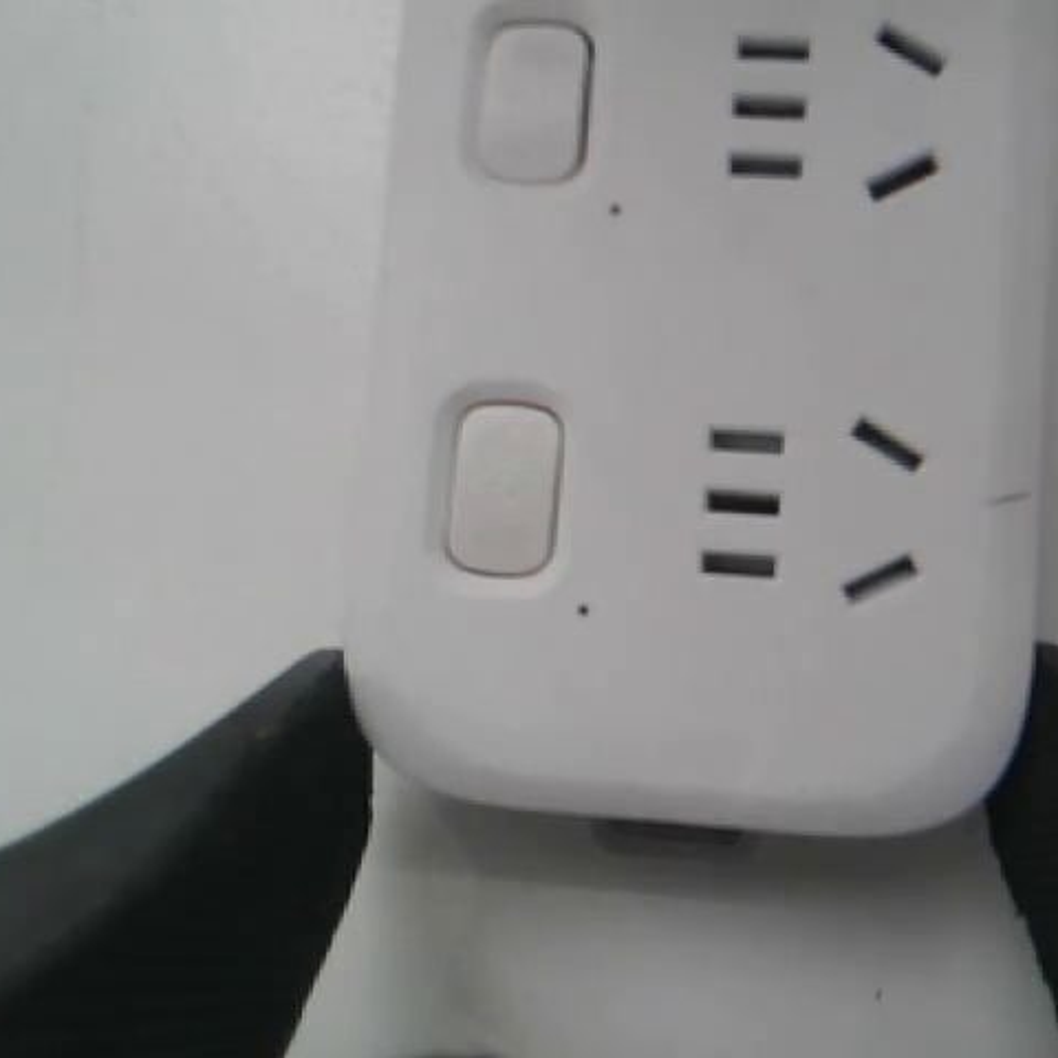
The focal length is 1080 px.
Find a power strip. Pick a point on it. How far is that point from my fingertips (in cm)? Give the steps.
Where the fingertips would meet: at (689, 769), depth: about 12.0 cm
Power strip: at (679, 664), depth: about 10.9 cm
Ahead = object depth - fingertip depth = 10.9 - 12.0 = -1.1 cm
Right of the fingertips: about -0.1 cm
Down from the fingertips: about -1.3 cm
Distance = sqrt(ahead^2 + right^2 + down^2) = sqrt((-1.1)^2 + (-0.1)^2 + (-1.3)^2) = 1.7 cm
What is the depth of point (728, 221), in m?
0.114
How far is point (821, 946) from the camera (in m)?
0.134
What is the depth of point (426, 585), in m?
0.111
